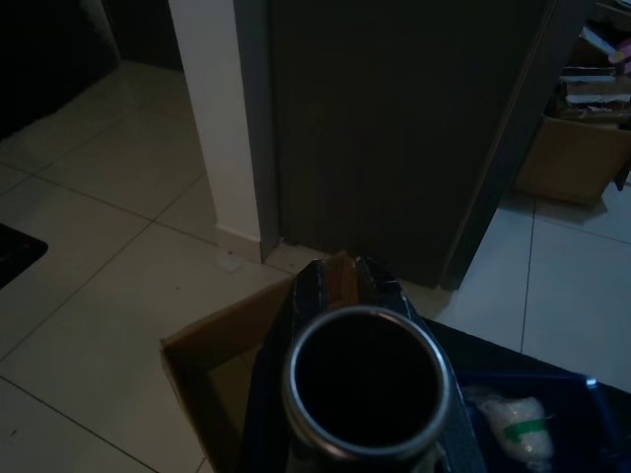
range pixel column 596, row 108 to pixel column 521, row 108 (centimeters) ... 65
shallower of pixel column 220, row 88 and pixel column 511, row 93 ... pixel column 511, row 93
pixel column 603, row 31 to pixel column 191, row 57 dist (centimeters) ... 125
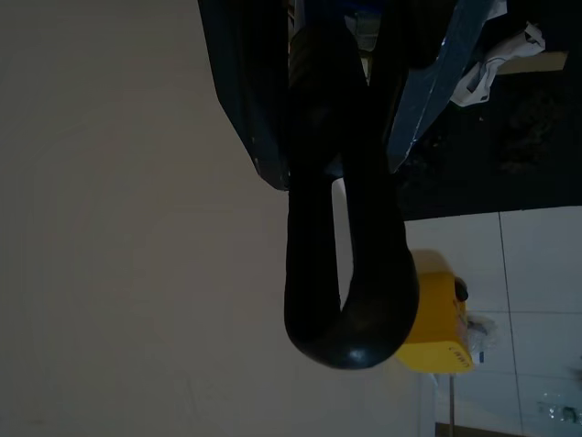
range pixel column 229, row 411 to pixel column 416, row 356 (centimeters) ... 82
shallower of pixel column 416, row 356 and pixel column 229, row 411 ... pixel column 229, row 411
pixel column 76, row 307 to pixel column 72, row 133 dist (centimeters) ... 18
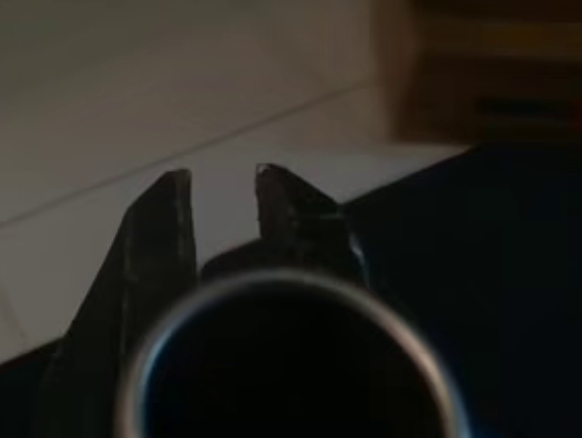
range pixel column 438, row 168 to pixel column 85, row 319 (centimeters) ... 112
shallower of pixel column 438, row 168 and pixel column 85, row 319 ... pixel column 85, row 319
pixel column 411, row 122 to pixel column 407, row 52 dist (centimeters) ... 11
